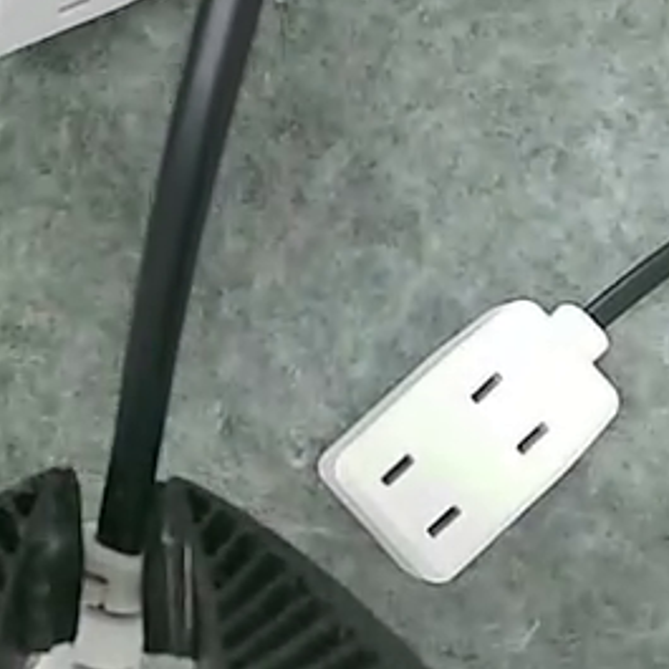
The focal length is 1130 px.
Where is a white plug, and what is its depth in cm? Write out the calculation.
Position in the image: (506, 407)
Edges: (372, 531), (594, 325)
Apparent size = √((594 - 372)² + (531 - 325)²) = 303 px
Real size ≈ 5.8 cm
Depth = focal length × real size / apparent size = 1130 × 5.8 / 303 = 21.6 cm
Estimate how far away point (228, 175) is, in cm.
22.7
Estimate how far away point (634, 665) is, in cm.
22.0
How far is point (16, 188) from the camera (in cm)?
22.4
